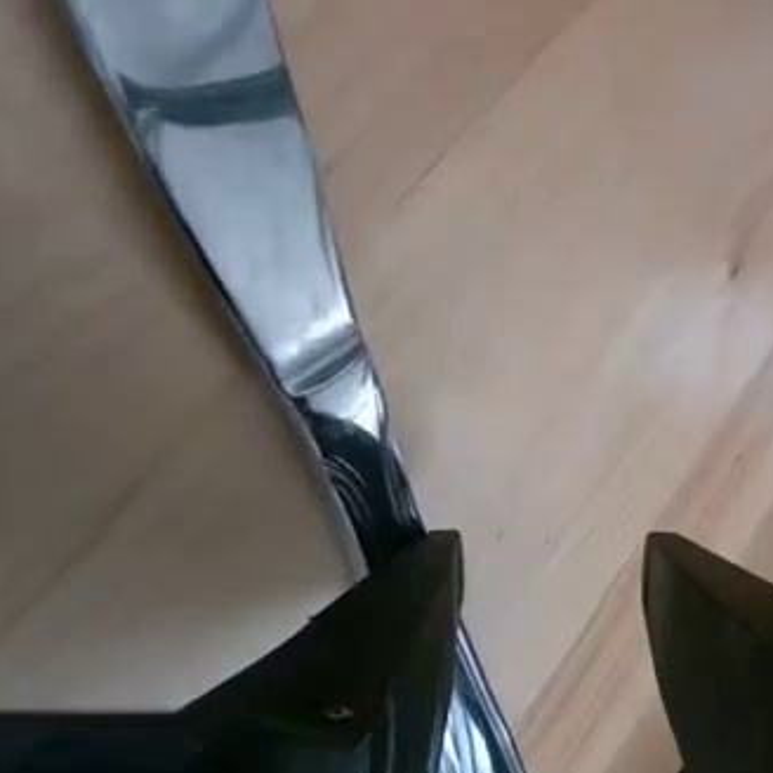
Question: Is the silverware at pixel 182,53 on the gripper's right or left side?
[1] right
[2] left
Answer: 2

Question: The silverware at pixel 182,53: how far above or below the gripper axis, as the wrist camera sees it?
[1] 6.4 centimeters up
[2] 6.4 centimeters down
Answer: 1

